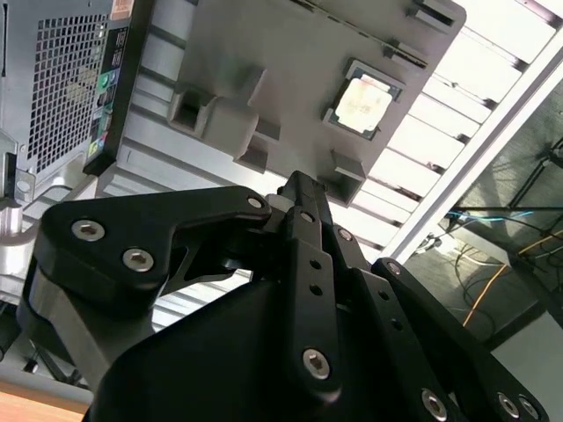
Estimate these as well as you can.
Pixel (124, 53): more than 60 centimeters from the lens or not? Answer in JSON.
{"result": false}
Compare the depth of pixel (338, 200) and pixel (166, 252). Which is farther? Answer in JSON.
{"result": "pixel (338, 200)"}
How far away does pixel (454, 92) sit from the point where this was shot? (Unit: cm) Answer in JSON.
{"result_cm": 33.6}
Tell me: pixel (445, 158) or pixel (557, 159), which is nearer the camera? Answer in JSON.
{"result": "pixel (445, 158)"}
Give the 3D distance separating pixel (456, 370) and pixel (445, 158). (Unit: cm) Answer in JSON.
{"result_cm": 32.4}
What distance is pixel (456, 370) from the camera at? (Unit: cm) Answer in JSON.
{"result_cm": 9.0}
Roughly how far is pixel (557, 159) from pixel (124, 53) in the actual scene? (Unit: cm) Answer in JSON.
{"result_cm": 141.3}
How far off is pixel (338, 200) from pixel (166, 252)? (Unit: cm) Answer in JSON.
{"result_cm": 29.1}
